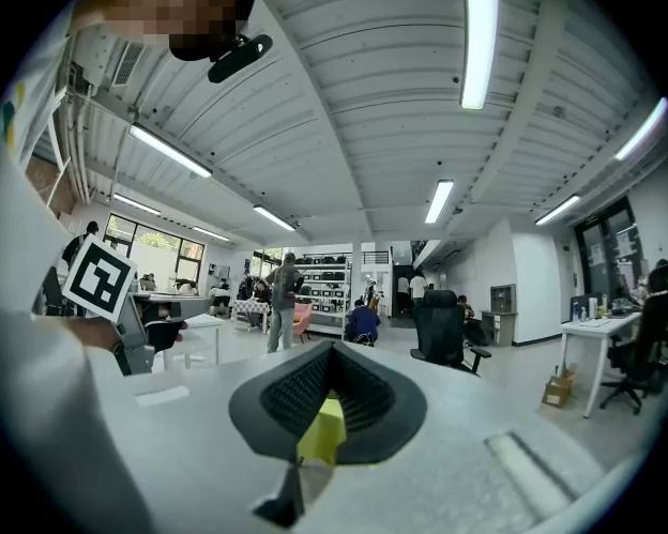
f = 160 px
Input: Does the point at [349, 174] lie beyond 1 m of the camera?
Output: Yes
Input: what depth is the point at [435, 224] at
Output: ~345.1 cm
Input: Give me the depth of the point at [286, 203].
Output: ~305.4 cm
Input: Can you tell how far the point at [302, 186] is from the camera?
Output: ~252.0 cm
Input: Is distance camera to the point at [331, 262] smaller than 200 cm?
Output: No
